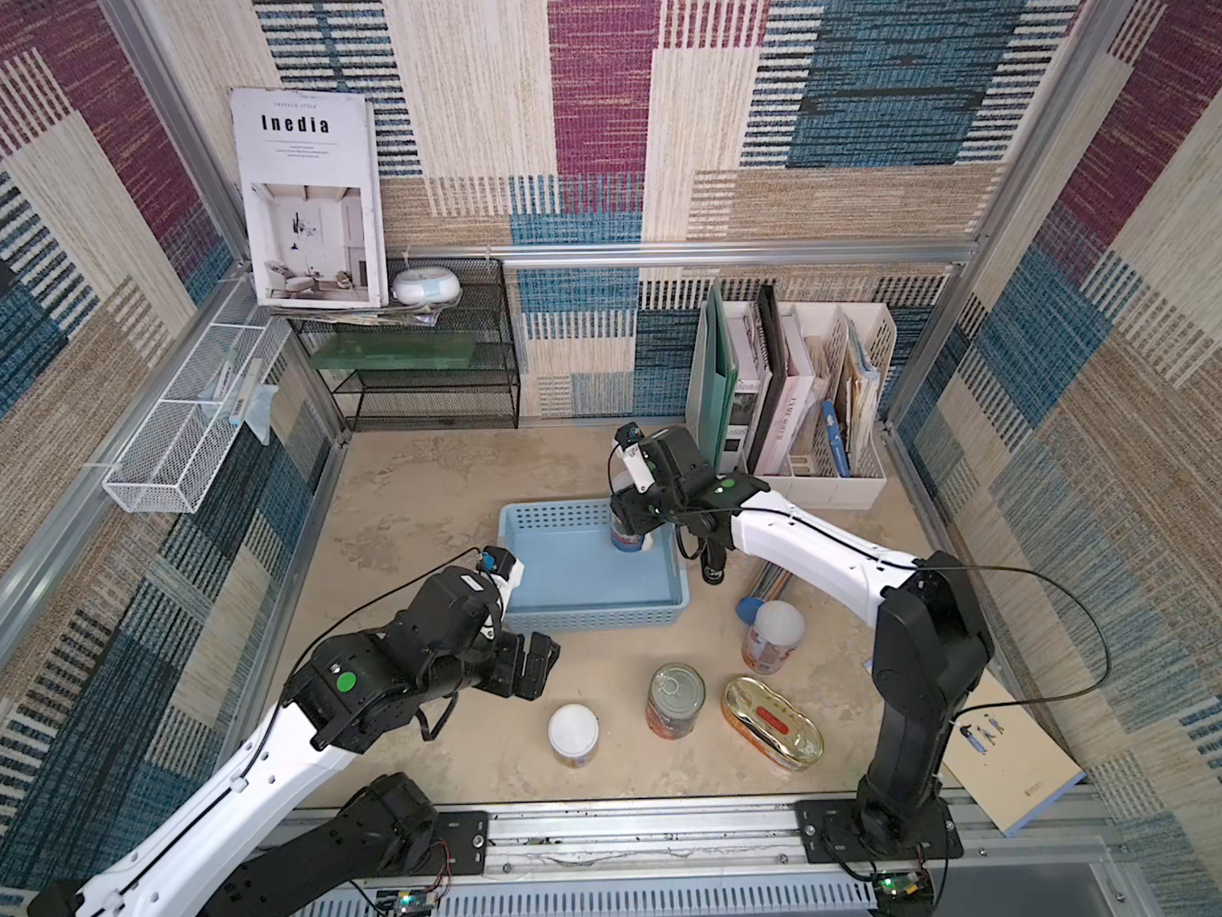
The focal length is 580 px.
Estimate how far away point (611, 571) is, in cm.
102.9
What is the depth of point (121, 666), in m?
0.700
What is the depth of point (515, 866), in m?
0.740
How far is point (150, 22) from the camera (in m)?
0.718
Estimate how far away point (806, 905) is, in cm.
71.0
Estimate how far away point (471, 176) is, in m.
0.871
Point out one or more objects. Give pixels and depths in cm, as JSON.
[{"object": "black wire mesh shelf", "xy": [483, 395], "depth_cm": 121.4}, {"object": "white round device", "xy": [420, 284], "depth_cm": 87.0}, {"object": "green tray on shelf", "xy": [422, 351], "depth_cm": 103.6}, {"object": "Inedia magazine", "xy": [314, 185], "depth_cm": 78.3}]
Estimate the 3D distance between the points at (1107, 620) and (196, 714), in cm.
124.5
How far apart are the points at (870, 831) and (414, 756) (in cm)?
59.8
